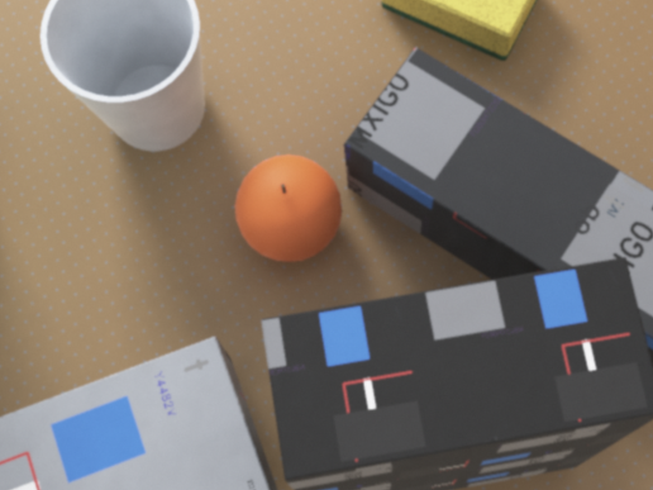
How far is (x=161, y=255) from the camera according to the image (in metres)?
0.659

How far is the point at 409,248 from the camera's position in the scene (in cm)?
65.3

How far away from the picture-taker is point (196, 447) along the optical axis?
562 mm

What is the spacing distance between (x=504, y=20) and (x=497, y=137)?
9.9cm

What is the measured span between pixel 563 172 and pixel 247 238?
182 mm

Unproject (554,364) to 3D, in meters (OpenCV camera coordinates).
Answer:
(0.089, 0.047, 0.419)

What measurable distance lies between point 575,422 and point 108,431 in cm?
26.2

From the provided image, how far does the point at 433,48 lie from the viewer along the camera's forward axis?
69.2 cm

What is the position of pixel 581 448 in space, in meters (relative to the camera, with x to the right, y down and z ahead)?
(0.119, 0.096, 0.500)

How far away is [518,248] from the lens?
1.888 ft

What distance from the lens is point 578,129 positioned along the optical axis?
67.0 centimetres

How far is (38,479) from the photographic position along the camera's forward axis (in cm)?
56.2

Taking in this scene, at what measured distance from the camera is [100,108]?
1.967ft

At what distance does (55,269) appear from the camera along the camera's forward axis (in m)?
0.660

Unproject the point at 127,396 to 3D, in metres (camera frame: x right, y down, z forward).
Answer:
(-0.104, 0.080, 0.572)
